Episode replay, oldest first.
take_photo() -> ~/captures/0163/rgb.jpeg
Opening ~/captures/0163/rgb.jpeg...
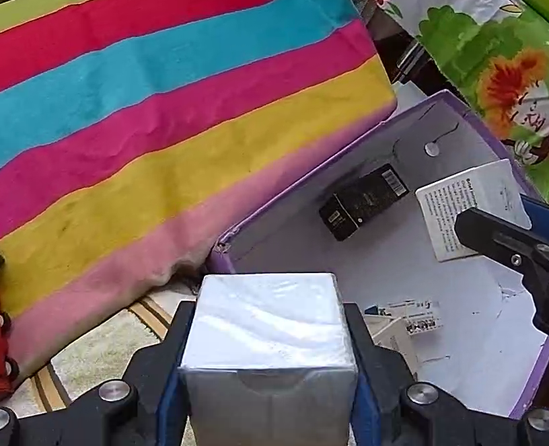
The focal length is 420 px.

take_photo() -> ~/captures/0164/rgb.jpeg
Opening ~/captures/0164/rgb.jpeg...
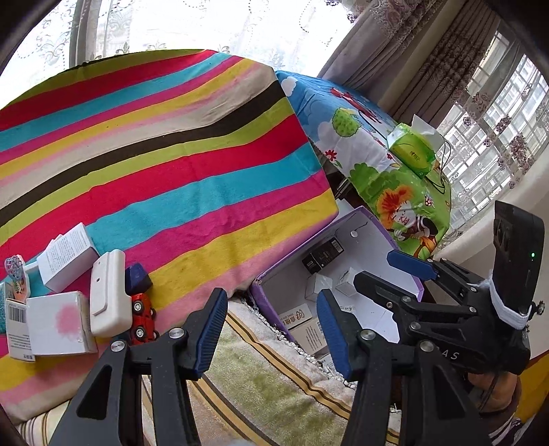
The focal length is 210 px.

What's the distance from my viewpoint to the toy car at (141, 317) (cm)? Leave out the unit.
16.6

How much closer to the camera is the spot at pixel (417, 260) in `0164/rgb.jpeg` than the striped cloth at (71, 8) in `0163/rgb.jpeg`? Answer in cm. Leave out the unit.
11.3

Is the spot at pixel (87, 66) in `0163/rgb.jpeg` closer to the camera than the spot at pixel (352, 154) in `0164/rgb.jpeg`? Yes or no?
Yes

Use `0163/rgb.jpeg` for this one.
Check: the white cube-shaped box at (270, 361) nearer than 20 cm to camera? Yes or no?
Yes

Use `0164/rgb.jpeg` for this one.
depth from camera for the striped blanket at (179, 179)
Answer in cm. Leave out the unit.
30.5

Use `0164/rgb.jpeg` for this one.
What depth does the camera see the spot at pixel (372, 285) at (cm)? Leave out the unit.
14.5

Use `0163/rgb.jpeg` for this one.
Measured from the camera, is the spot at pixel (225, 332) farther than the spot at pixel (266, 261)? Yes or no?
No

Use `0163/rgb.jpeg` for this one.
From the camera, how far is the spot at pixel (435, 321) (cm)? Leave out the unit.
36.8

